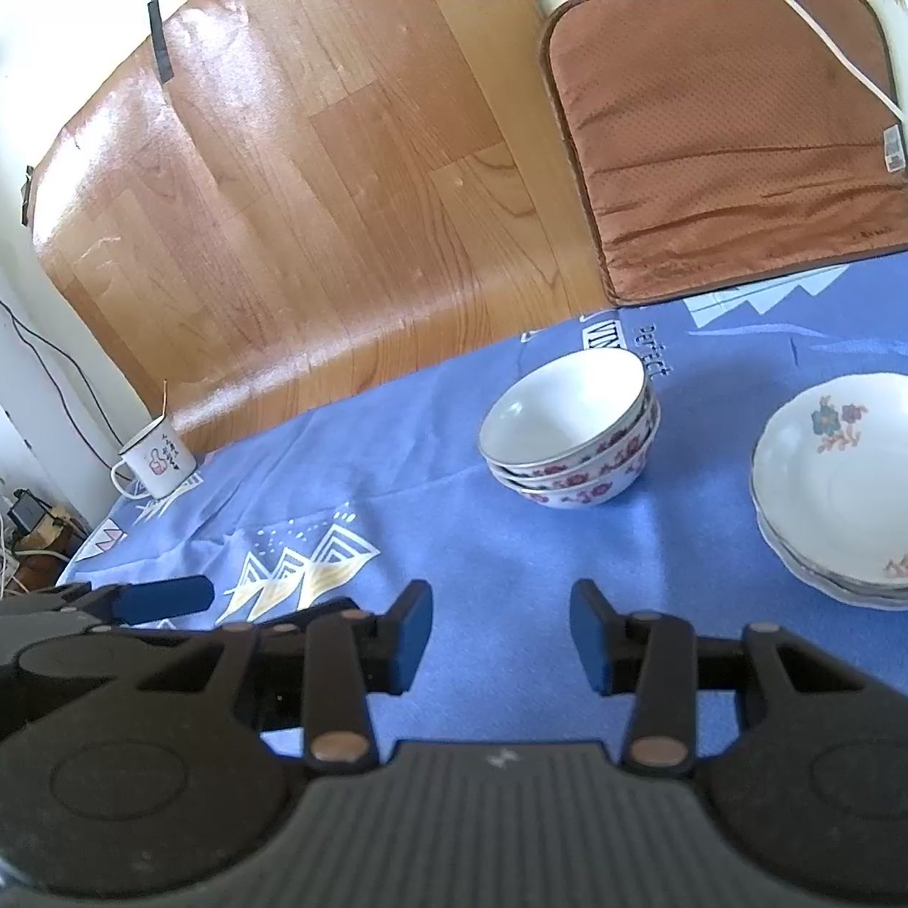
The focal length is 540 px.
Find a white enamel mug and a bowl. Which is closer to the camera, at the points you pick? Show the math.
White enamel mug: at (157, 455), depth ≈ 60.9 cm
Bowl: at (583, 399), depth ≈ 29.4 cm
Comparison: 29.4 < 60.9
Answer: bowl
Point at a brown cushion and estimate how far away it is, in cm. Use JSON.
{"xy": [728, 148], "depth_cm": 42.6}
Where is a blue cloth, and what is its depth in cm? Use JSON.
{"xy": [378, 485], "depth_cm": 39.3}
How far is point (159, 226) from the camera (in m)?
0.546
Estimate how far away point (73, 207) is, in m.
0.514
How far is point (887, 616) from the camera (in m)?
0.157
